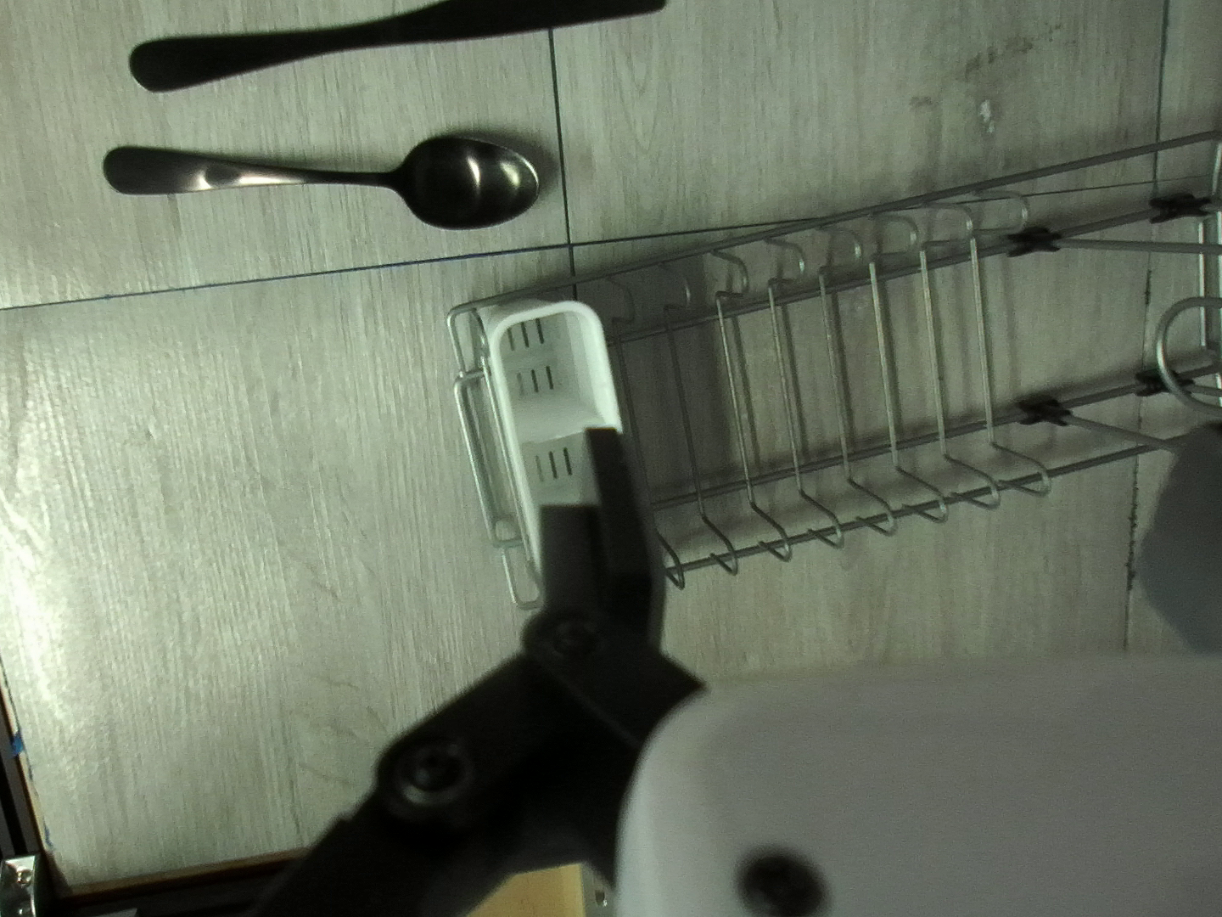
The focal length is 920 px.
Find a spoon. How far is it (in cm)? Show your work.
Pixel: (463, 179)
Edges: (109, 182), (538, 182)
Apparent size = 538 - 109 = 429 px
True size ≈ 19.5 cm
Depth = focal length · true size / apparent size = 920 · 19.5 / 429 = 41.8 cm
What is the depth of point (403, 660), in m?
0.485
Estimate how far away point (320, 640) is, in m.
0.477
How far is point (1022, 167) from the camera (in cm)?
46.0
